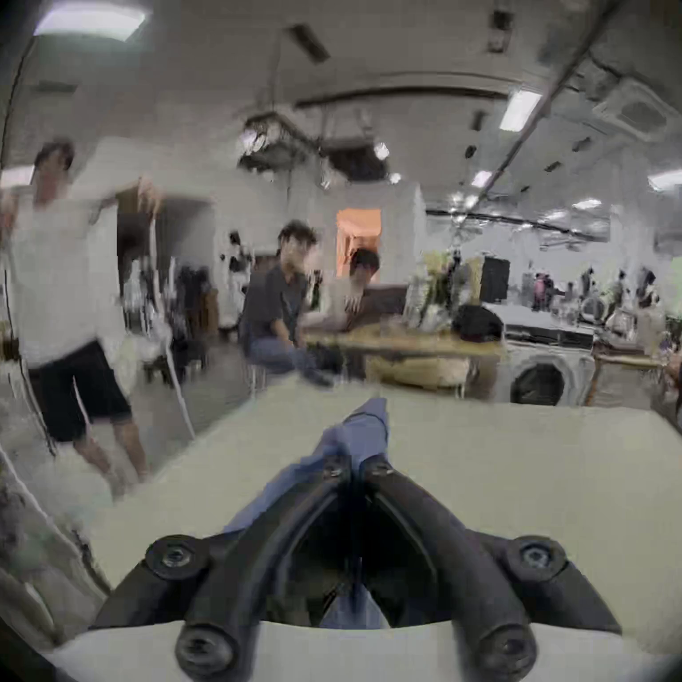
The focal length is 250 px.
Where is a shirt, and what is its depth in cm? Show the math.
Pixel: (273, 299)
Endpoints: (244, 301), (299, 315)
Span in the image = sqrt((299 - 244)**2 + (315 - 301)**2) = 57 px
Real span ~ 36.1 cm
Distance = focal length * real span / span in the image = 250 * 36.1 / 57 = 158.3 cm
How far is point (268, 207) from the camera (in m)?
5.190
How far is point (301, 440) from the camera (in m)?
0.781
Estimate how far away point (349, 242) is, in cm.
601.7
